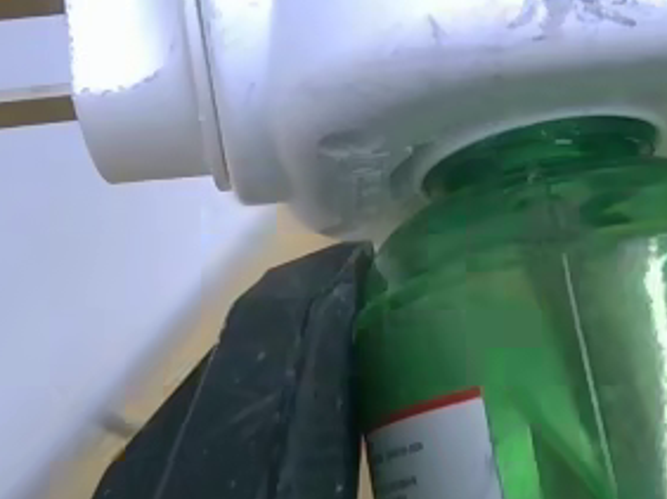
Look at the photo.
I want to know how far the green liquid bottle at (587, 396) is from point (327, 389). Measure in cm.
2.1 cm.
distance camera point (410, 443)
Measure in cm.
7.9 cm.
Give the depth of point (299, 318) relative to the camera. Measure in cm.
7.9 cm.
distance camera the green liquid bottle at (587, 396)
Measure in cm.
7.3 cm.
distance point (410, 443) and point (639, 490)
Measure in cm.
1.9 cm.
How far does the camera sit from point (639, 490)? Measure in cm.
7.1 cm.
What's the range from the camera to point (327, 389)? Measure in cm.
7.8 cm.
